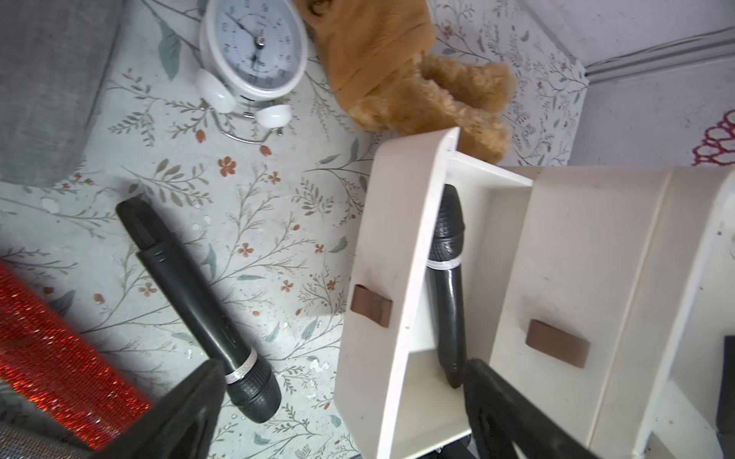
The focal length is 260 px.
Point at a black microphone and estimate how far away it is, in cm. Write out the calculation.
Pixel: (253, 389)
Edges: (130, 198), (272, 416)
Span in pixels = √((272 - 130)² + (416 - 198)²) = 260 px
Actual span ≈ 24.4 cm
Depth = focal length × actual span / span in pixels = 260 × 24.4 / 260 = 24.4 cm
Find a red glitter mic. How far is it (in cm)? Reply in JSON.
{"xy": [54, 368], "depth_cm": 18.1}
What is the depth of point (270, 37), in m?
0.20
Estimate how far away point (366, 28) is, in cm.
19.4
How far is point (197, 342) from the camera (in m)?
0.24
